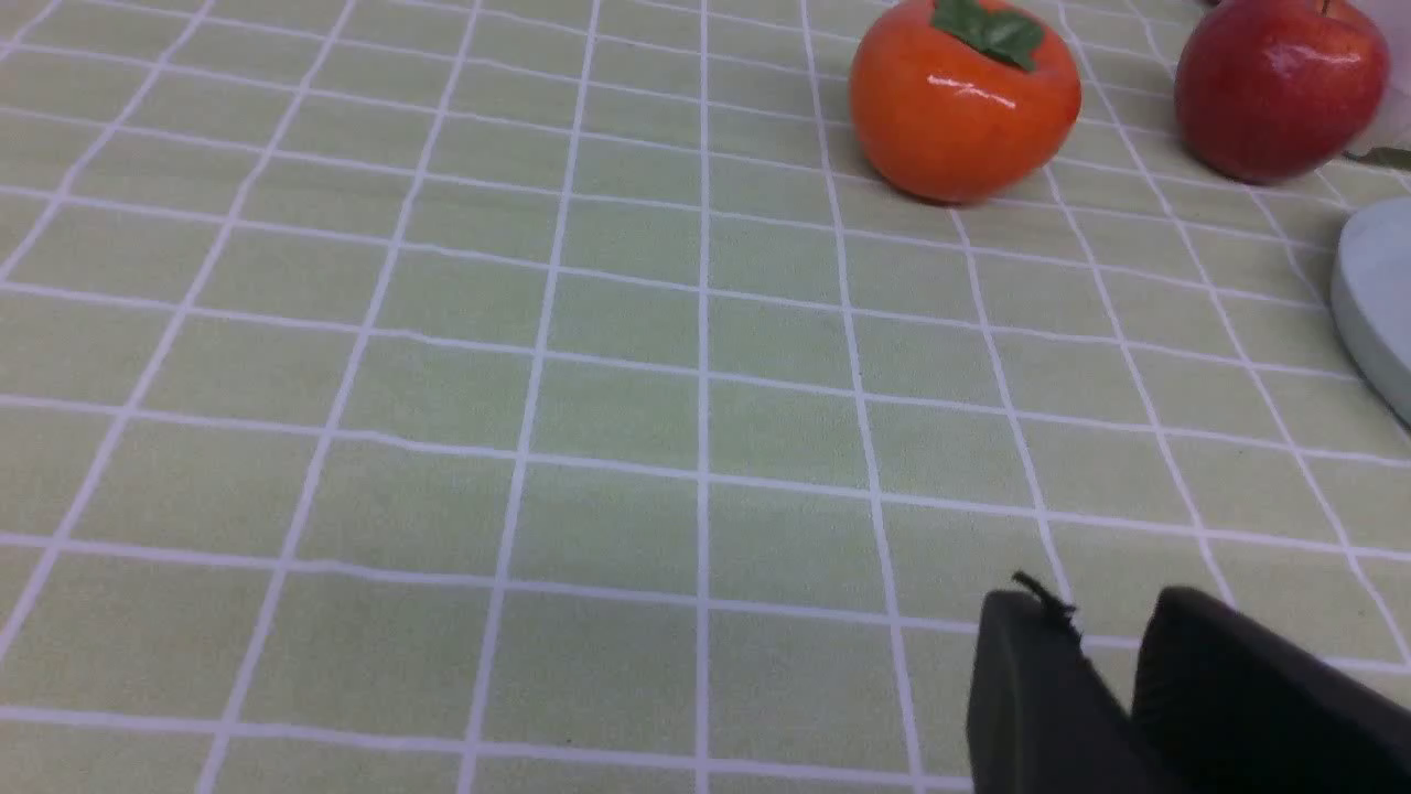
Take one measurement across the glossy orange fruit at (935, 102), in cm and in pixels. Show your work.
Real size ≈ 7.9 cm
Edge pixels: (850, 102), (1080, 102)
Size in the image = 1080 − 850 = 230 px
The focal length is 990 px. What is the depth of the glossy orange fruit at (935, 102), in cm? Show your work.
Distance = focal length × real size / size in the image = 990 × 7.9 / 230 = 34.0 cm
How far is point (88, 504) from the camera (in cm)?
21.7
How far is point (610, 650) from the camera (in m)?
0.217
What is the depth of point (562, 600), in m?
0.223
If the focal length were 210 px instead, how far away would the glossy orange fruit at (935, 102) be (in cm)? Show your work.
Distance = focal length × real size / size in the image = 210 × 7.9 / 230 = 7.2 cm
